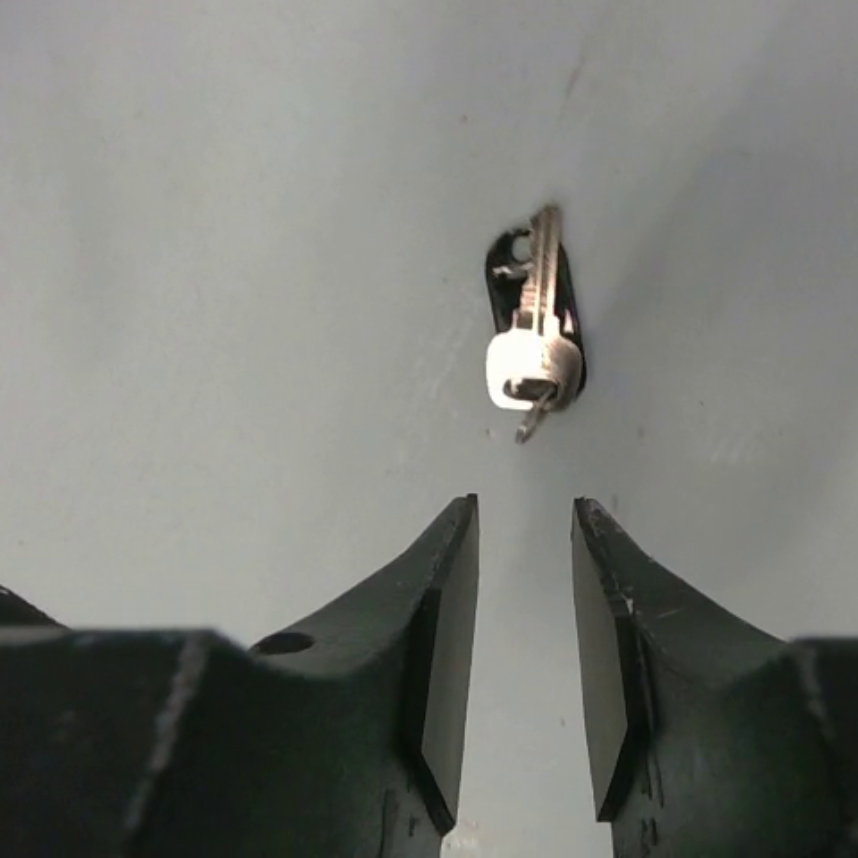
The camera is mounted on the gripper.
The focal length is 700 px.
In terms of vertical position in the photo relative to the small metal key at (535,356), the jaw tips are further down.
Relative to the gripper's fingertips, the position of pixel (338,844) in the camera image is lower.
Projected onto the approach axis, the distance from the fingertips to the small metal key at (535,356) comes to 5.4 centimeters.
